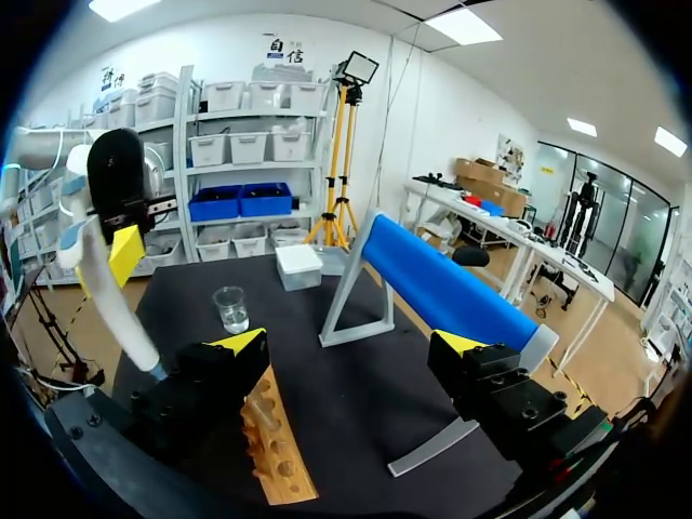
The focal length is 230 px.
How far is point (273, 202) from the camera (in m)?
1.649
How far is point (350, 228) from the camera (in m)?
2.662
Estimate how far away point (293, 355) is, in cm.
39.6
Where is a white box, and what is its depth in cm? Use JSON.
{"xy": [298, 264], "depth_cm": 57.6}
